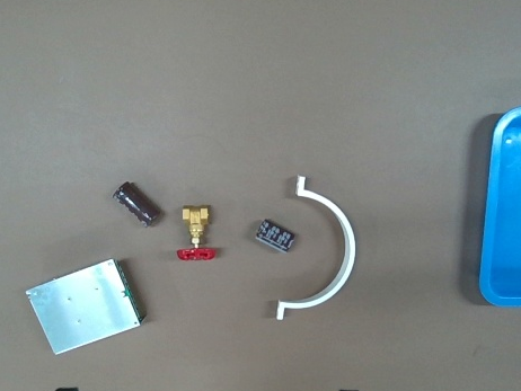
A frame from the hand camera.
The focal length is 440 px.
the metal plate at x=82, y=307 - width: 13.0 cm
